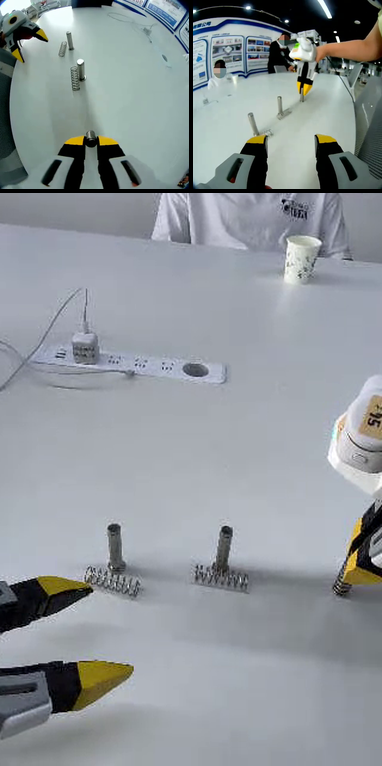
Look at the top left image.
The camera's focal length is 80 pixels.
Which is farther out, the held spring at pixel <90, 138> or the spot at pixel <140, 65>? The spot at pixel <140, 65>
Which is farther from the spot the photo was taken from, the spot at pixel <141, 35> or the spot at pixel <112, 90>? The spot at pixel <141, 35>
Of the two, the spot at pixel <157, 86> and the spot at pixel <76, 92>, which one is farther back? The spot at pixel <157, 86>
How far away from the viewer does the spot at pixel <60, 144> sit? Roughly 0.133 meters
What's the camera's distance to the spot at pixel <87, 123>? Roughly 0.151 meters
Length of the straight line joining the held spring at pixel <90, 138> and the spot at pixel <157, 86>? Roughly 0.229 meters
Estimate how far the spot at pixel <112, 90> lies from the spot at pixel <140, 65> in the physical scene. Roughly 0.129 meters
